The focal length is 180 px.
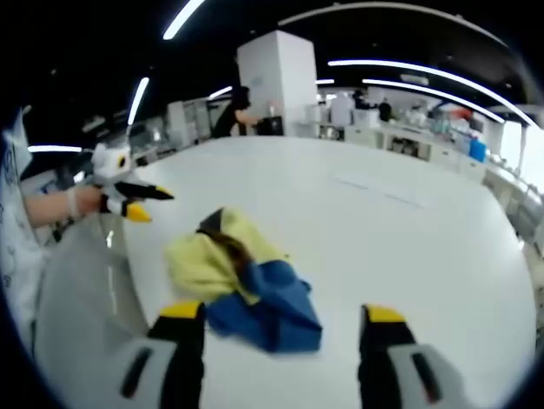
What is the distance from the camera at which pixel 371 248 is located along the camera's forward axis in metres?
0.278

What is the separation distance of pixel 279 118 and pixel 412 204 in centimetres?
254.5

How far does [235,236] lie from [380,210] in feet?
1.078

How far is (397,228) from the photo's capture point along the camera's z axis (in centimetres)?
31.2

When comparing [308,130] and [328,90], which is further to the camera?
[328,90]

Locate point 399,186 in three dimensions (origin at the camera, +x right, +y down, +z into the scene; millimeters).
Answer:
(397, -64, 472)

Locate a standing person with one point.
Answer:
(232,111)

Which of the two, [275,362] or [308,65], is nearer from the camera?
[275,362]

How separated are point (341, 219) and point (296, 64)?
312.6 cm

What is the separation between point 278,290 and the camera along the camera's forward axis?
183mm

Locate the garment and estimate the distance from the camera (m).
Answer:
[240,278], 0.208 m

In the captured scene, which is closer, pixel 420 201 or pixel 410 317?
pixel 410 317

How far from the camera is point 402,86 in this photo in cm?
384.5

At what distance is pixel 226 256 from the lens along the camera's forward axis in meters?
0.235

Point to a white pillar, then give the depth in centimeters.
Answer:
(275, 82), 238.6 centimeters

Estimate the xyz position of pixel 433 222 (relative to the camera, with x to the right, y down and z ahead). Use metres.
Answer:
(0.381, 0.032, 0.307)

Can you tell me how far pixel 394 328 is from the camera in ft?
0.201

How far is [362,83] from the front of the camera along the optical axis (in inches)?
174.81

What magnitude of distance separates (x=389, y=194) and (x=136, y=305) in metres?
0.639

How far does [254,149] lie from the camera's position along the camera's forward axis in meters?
1.047
